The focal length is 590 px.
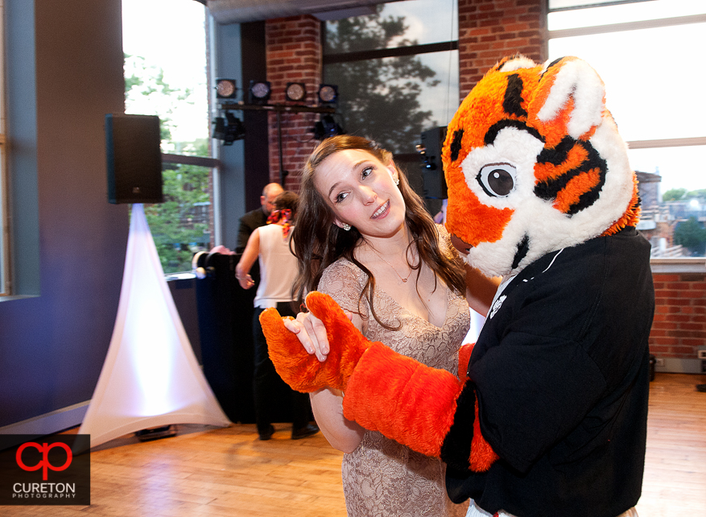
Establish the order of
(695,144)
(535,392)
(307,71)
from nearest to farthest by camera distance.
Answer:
(535,392), (695,144), (307,71)

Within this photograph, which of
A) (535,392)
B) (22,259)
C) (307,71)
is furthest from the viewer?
(307,71)

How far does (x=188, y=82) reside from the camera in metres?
6.05

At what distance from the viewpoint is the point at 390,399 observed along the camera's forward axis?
29.6 inches

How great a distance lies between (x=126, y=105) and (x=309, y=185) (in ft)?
14.0

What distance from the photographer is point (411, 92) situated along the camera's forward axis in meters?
6.18

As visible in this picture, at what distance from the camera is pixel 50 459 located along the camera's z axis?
362 centimetres

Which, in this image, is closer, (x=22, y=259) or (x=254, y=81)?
(x=22, y=259)

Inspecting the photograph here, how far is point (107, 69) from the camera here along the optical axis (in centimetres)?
459

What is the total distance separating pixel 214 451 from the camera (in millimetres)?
3678

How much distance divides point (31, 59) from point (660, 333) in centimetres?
549

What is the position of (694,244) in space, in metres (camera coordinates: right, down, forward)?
(3.14, -0.13, 5.44)

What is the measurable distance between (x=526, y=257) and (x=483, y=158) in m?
0.15

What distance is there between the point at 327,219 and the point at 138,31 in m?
4.79

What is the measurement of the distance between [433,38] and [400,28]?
1.27 feet

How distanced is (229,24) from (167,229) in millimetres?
2328

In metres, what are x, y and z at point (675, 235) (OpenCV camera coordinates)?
(2.98, -0.21, 5.48)

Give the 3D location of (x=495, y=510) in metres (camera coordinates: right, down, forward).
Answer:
(0.19, 0.34, 0.79)

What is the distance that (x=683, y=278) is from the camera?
204 inches

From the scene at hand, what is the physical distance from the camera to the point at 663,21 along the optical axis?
17.7 ft

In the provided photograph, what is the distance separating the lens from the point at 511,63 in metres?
0.85

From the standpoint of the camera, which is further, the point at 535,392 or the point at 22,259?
the point at 22,259

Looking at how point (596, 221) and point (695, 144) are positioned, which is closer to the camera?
point (596, 221)
